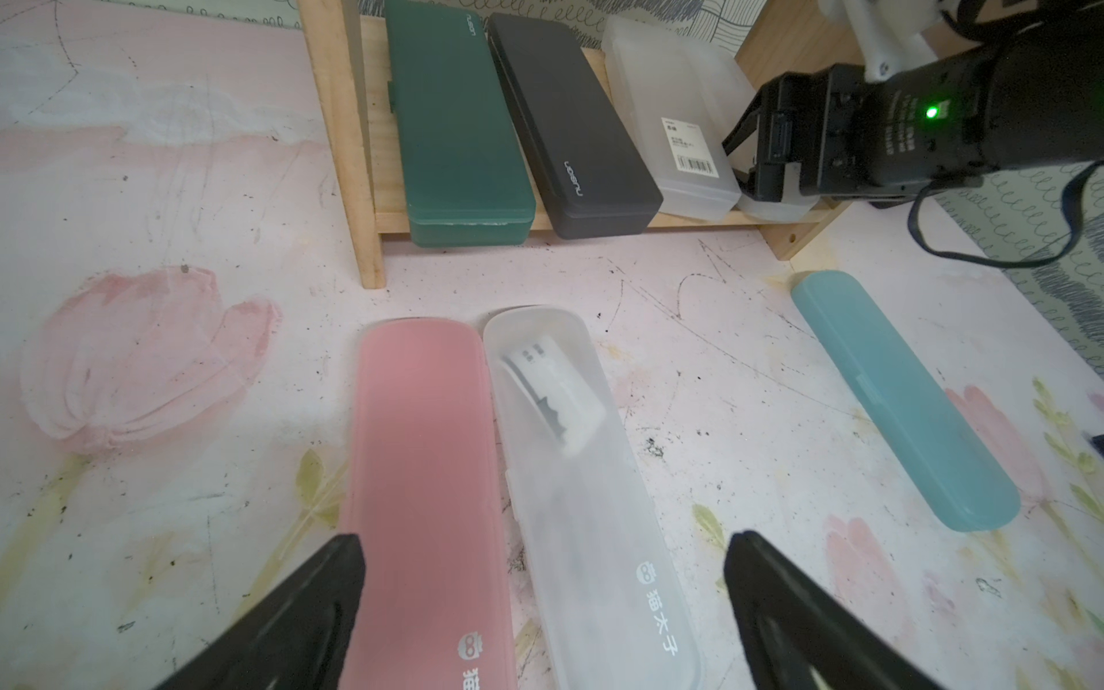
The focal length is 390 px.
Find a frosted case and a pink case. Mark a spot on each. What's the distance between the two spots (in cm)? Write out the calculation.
Frosted case: pixel (574, 506), depth ~ 22.9 cm
Pink case: pixel (425, 453), depth ~ 21.0 cm
Gap in the image plane ~ 8.9 cm
Depth gap = 22.9 - 21.0 = 1.9 cm
Distance = sqrt(gap in the image plane**2 + depth gap**2) = sqrt(8.9**2 + 1.9**2) = 9.1 cm
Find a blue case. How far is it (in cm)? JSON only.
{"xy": [901, 399], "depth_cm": 31.5}
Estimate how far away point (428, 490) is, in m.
0.20
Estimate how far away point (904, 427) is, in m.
0.30
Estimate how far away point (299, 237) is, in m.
0.27
